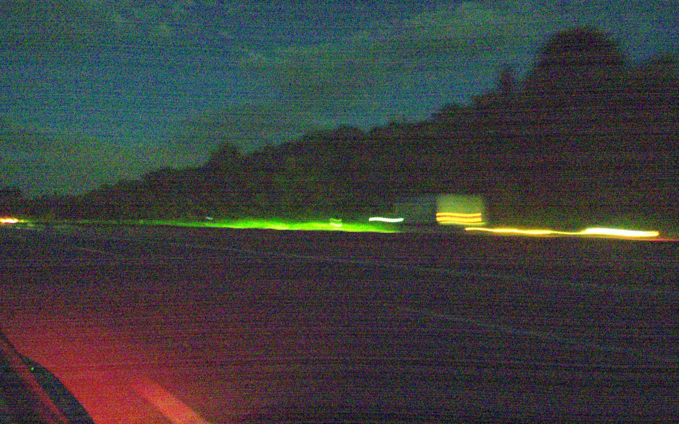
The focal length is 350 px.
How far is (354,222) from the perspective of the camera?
39.1m

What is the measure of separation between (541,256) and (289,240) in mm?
9092

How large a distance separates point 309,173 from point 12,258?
3684cm

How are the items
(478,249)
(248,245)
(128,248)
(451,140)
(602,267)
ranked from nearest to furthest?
(602,267) → (478,249) → (248,245) → (128,248) → (451,140)

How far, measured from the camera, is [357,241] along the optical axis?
40.0 ft

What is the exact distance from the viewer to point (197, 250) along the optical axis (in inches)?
612

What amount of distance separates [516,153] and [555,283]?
25.4 m

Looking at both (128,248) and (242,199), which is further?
(242,199)

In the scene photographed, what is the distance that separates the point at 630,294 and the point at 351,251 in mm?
7616

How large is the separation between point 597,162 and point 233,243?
85.7 ft

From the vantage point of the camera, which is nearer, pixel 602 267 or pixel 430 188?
pixel 602 267

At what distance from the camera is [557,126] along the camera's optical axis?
27.2 m

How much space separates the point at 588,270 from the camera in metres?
7.76

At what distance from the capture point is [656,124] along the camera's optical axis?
22.0 metres

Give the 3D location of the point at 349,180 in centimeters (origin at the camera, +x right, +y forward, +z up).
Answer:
(185, 4410, 364)

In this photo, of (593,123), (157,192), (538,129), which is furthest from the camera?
(157,192)

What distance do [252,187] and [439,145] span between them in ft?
88.6

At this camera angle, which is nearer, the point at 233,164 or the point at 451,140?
the point at 451,140

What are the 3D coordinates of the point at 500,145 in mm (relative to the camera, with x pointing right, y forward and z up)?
(13621, 28846, 5204)

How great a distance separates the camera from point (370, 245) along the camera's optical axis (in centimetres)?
1181

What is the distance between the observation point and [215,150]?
59.9 meters

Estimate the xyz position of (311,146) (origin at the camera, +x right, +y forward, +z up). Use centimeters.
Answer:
(-289, 4377, 774)

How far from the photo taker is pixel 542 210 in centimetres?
2898
